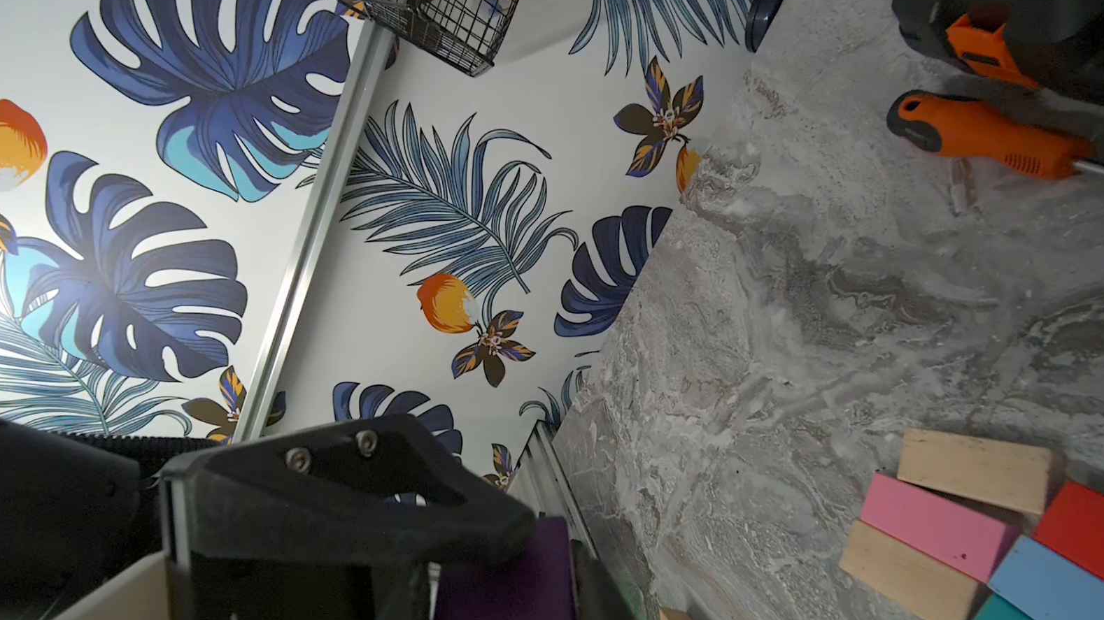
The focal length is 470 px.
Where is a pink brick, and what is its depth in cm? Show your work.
Location: (919, 518)
Edge pixels: (927, 554), (949, 499)
Apparent span = sqrt((949 - 927)^2 + (554 - 499)^2) = 59 px
True span ≈ 2.9 cm
Distance = focal length * true span / apparent span = 470 * 2.9 / 59 = 23.1 cm
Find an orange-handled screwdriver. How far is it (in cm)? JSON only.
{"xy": [952, 125], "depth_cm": 28.7}
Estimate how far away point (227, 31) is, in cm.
48.9
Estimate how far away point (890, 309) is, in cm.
31.4
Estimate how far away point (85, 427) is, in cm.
60.4
